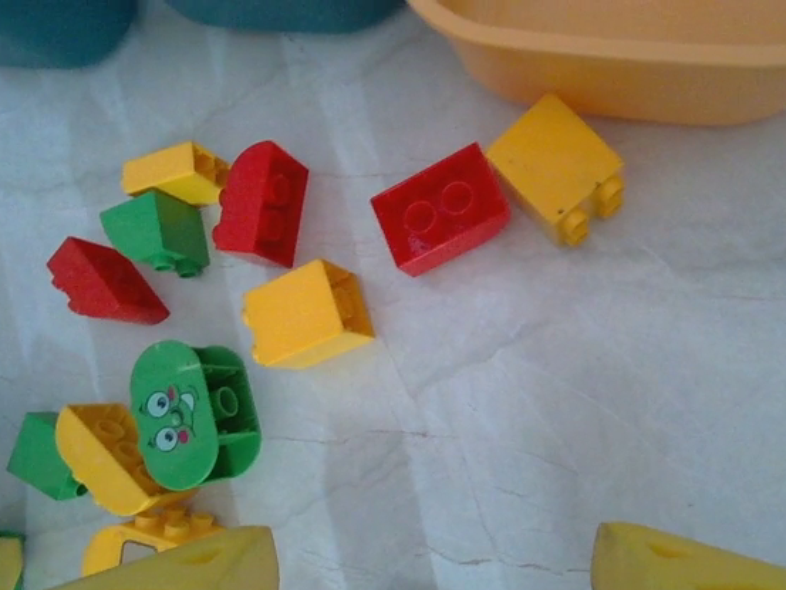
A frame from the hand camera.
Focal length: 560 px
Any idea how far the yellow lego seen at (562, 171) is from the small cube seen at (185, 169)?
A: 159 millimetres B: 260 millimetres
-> A
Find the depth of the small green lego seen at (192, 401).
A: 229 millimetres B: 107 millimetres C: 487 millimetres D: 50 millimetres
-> A
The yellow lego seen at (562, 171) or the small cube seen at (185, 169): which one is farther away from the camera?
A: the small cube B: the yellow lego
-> A
